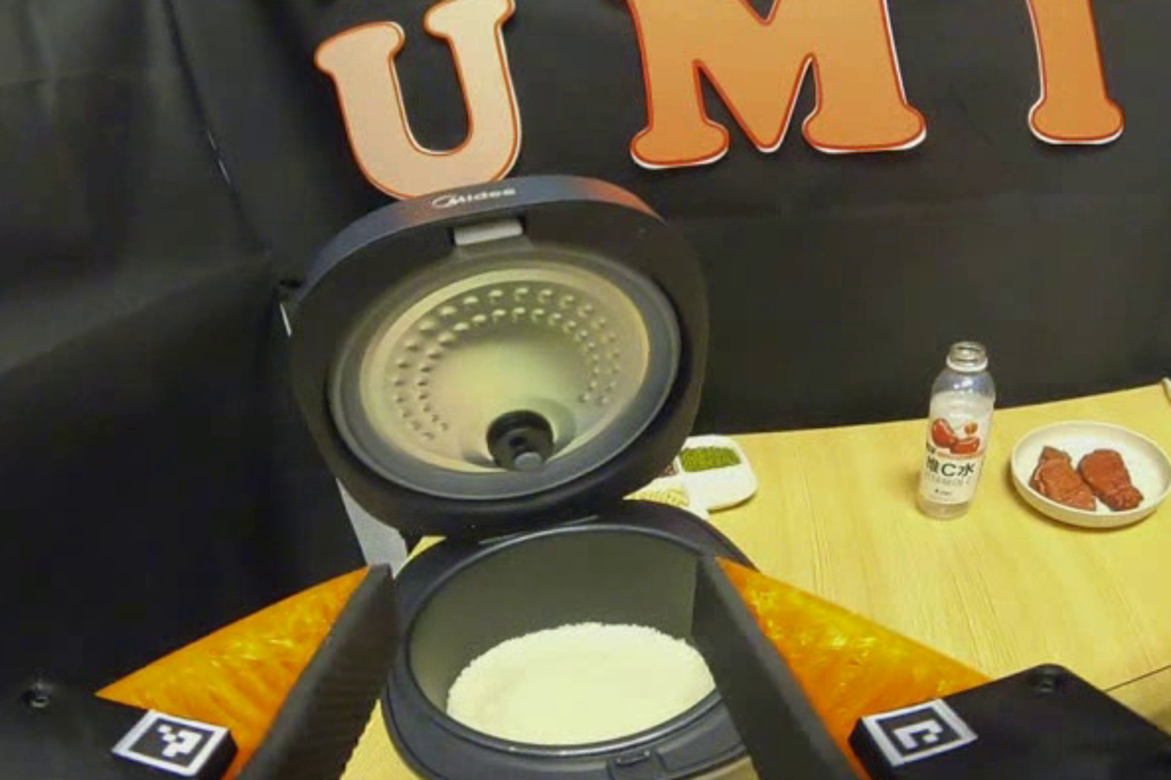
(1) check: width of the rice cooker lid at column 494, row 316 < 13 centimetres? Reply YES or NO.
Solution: NO
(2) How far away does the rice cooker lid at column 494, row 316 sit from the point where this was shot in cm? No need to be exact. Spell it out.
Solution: thirty-two centimetres
